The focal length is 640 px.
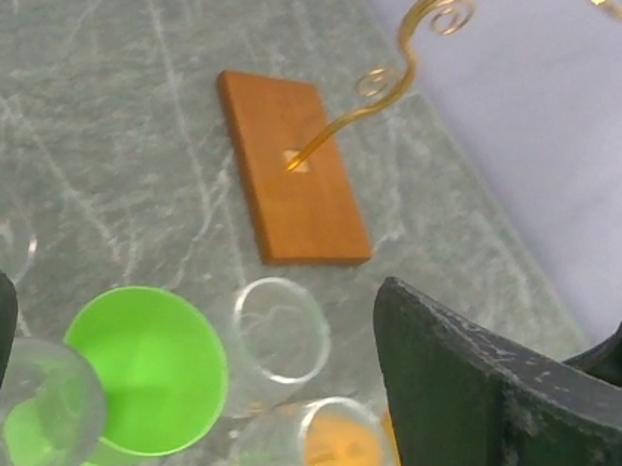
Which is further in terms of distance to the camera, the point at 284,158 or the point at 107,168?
the point at 284,158

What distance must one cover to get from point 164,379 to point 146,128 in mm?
303

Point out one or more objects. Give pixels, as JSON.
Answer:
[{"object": "green glass", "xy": [147, 368]}]

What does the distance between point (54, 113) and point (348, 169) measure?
32.5cm

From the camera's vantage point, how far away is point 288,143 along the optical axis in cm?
65.2

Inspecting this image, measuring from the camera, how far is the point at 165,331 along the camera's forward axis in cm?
33.7

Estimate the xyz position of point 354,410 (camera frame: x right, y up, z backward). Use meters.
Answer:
(0.021, -0.093, -0.345)

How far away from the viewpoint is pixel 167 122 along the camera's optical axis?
59.7 cm

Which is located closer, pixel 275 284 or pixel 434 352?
pixel 434 352

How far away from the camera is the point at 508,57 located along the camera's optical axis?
0.84 m

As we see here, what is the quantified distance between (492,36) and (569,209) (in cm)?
23.9

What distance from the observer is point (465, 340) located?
105mm

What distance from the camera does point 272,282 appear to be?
1.162 feet

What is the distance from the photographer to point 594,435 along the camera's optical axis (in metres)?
0.07

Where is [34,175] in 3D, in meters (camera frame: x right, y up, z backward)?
(-0.223, 0.046, -0.492)

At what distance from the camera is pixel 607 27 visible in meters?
0.76

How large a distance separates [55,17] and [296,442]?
0.47 m

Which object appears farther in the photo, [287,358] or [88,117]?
[88,117]
